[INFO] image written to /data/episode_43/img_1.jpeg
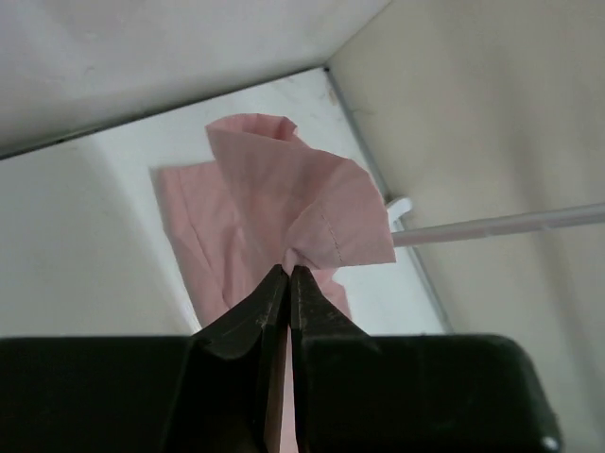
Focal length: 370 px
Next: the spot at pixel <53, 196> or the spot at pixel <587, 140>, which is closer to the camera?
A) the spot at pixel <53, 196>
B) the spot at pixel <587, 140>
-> A
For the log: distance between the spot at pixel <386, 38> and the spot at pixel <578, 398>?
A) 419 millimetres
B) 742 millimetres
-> B
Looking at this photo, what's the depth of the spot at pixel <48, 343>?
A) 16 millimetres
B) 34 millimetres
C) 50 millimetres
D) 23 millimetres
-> B
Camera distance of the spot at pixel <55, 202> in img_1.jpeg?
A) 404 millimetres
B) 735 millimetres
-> A
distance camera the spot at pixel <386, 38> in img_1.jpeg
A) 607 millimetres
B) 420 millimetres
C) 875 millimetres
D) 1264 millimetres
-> A
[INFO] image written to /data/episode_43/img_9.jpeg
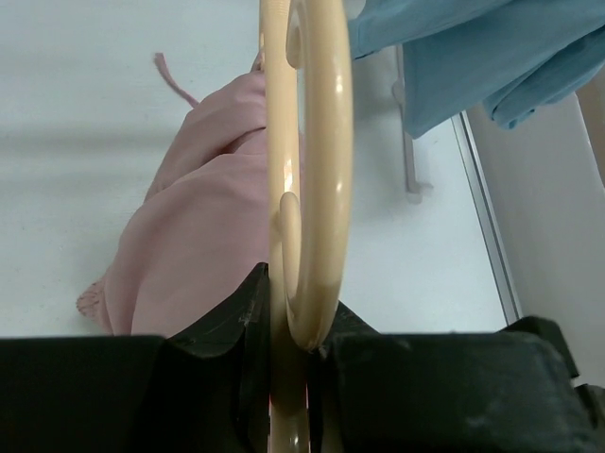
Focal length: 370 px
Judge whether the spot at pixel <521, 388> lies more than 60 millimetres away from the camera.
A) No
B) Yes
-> A
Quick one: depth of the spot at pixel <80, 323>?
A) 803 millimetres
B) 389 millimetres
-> B
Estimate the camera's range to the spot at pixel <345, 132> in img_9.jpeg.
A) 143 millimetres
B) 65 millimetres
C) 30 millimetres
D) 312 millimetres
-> B
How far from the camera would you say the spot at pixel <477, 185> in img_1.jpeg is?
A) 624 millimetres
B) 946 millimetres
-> A
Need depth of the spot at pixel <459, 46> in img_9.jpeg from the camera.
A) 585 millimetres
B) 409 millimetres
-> B
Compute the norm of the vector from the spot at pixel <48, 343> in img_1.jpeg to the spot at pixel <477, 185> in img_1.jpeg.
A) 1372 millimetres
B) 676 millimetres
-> B
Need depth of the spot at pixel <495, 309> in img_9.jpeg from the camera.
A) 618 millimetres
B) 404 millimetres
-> A
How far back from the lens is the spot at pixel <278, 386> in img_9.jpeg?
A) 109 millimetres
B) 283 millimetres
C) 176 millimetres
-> A
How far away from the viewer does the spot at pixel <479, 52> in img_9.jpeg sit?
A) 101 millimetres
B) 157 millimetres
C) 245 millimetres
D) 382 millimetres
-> D
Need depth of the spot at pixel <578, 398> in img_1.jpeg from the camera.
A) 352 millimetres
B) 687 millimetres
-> B
